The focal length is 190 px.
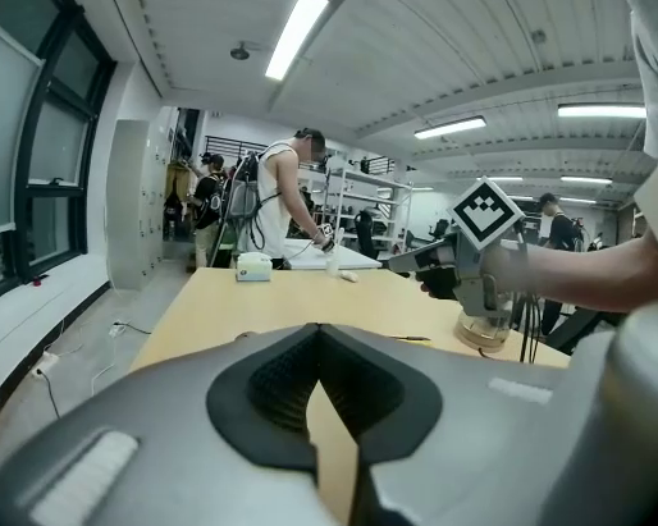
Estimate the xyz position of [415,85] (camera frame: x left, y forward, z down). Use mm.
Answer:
(-1205, 1796, -2288)

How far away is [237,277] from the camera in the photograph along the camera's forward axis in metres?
0.696

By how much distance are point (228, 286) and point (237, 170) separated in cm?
58.8

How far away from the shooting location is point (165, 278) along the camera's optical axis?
1951 mm

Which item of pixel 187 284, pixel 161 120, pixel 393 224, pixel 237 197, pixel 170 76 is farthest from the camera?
pixel 393 224

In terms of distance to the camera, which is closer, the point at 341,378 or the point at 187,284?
the point at 341,378

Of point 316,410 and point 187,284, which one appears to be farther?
point 187,284

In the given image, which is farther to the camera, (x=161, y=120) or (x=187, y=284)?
(x=161, y=120)

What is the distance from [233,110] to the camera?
95.20 inches

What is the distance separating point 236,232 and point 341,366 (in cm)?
102.2

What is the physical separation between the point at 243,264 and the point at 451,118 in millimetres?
3644

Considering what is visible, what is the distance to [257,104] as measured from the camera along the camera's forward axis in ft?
8.329

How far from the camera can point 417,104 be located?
87.97 inches

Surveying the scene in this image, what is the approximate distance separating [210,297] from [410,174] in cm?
561.1

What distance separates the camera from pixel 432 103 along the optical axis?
208.7 centimetres

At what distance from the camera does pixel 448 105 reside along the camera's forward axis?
1900mm

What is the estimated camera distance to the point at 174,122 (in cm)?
259.1

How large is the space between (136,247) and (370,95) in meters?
3.645

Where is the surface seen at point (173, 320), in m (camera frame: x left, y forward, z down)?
(0.377, 0.392, 0.156)

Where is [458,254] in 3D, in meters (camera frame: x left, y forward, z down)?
(-0.156, 0.210, -0.007)

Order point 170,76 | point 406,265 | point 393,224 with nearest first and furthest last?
point 406,265, point 170,76, point 393,224

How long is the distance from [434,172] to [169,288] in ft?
20.238

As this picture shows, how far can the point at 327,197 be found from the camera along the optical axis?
12.338 feet
